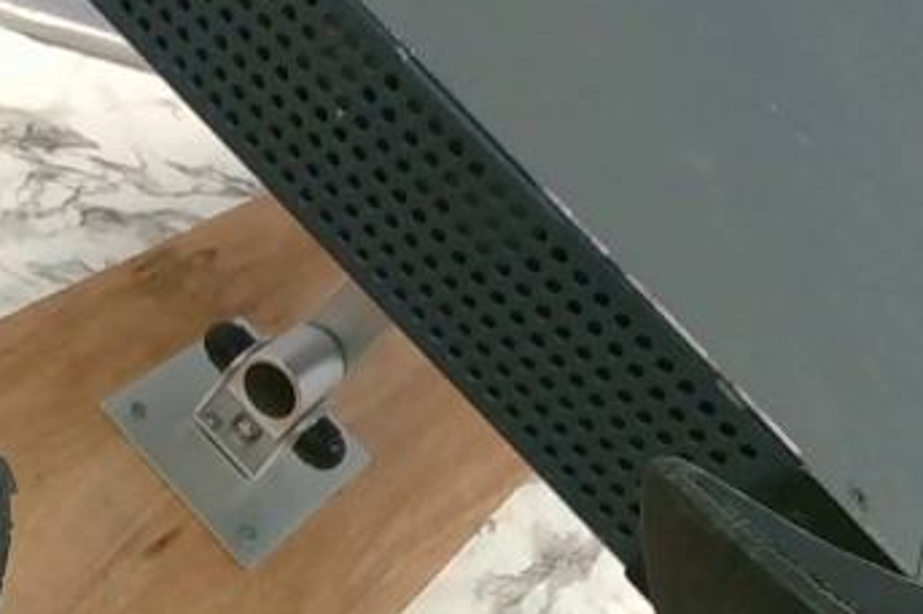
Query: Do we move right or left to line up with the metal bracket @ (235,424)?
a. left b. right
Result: a
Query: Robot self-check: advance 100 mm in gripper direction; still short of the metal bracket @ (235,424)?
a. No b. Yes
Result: b
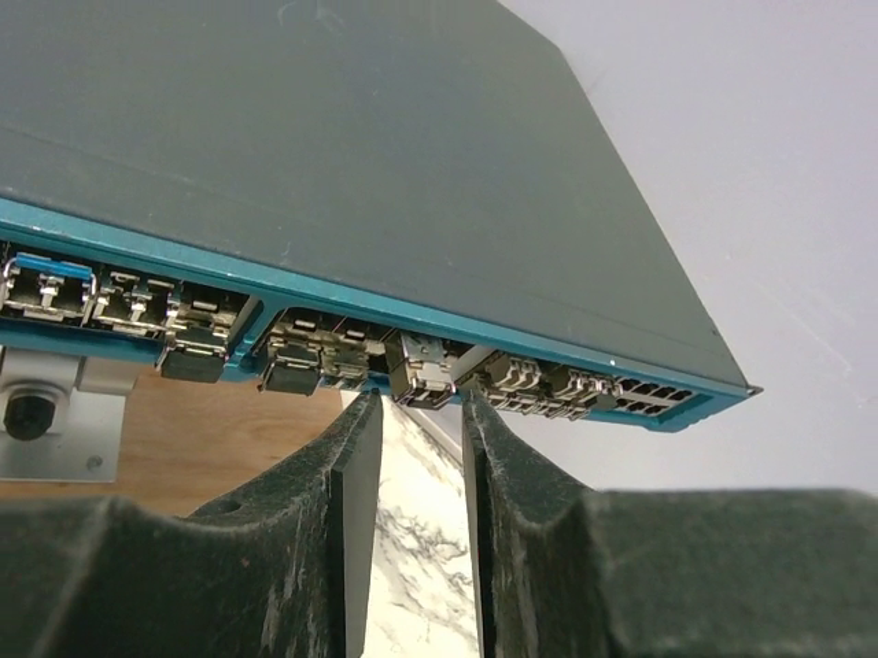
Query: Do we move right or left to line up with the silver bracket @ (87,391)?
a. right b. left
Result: b
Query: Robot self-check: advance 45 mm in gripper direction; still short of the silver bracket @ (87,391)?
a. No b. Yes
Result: b
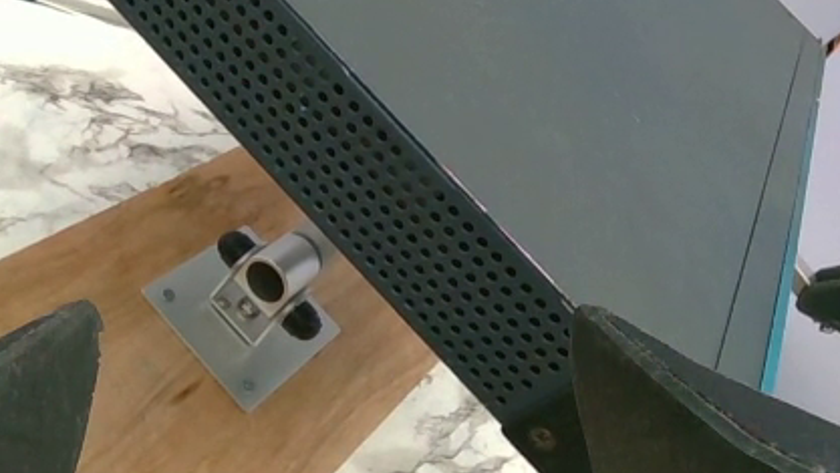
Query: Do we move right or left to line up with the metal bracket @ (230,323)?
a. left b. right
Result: a
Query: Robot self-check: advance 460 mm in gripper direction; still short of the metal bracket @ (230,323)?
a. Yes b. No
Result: b
